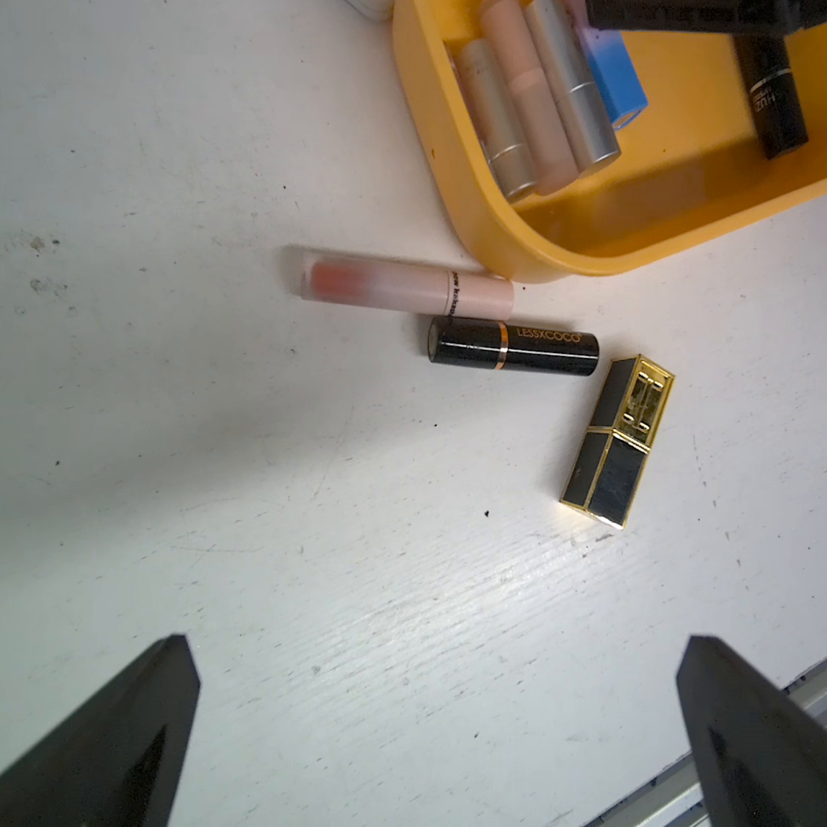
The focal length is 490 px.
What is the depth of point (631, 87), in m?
0.232
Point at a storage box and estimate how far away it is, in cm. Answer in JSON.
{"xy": [519, 233], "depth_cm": 16.7}
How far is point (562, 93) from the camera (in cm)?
22.3
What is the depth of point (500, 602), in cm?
22.6
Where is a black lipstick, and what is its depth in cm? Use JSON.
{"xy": [512, 347], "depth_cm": 21.3}
